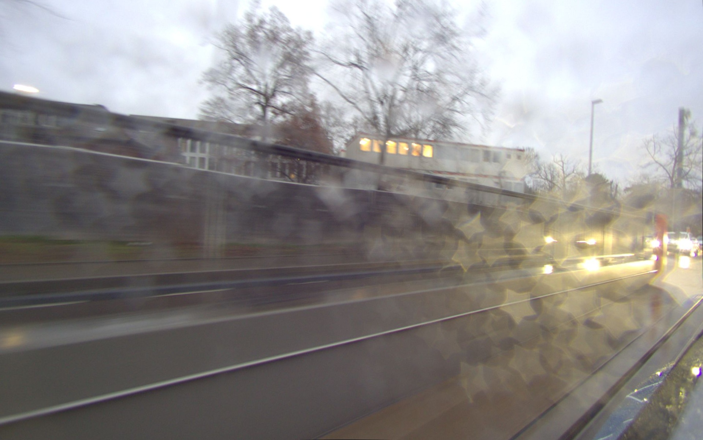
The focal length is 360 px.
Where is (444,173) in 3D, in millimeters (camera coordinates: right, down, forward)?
(9166, -3836, 34068)

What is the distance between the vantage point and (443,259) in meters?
12.3

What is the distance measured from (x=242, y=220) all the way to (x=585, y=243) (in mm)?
8819

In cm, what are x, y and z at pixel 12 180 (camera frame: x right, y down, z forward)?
(-749, -76, 815)

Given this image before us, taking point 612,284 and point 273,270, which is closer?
point 612,284

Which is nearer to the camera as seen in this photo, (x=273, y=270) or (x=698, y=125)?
(x=273, y=270)

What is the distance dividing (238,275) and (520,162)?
1375 inches

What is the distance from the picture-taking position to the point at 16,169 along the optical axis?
8125 millimetres

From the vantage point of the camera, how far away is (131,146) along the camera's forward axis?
3064 centimetres

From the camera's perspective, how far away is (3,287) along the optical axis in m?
5.32

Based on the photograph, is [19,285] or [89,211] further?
[89,211]

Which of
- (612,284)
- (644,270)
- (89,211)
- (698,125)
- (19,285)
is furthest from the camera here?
(698,125)

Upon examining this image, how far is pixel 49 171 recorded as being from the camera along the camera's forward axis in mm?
8268

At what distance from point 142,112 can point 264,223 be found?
9936mm

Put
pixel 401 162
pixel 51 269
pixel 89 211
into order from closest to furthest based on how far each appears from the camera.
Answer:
pixel 51 269, pixel 89 211, pixel 401 162

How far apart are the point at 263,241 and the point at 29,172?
594 centimetres

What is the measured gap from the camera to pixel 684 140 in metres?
12.6

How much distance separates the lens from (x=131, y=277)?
6370 millimetres

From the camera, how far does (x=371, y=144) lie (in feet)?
107

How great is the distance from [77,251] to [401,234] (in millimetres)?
11412

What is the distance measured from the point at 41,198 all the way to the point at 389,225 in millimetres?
11156

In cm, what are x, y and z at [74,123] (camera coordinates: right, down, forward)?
(-2359, -768, 3152)

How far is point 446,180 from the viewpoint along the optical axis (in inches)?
1344
